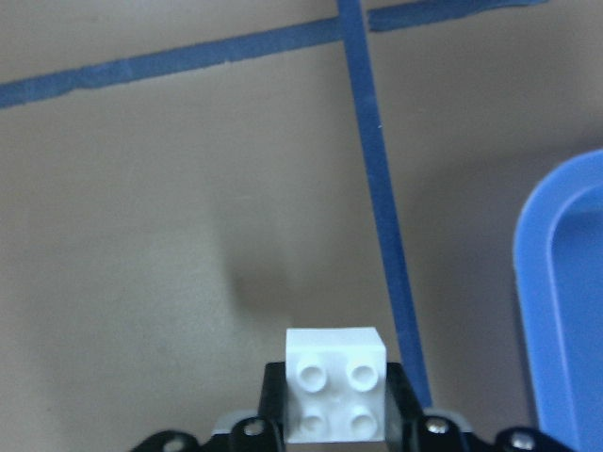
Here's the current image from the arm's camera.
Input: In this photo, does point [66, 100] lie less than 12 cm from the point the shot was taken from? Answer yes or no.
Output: No
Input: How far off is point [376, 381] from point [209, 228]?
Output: About 10.0 cm
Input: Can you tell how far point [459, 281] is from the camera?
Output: About 19.7 cm
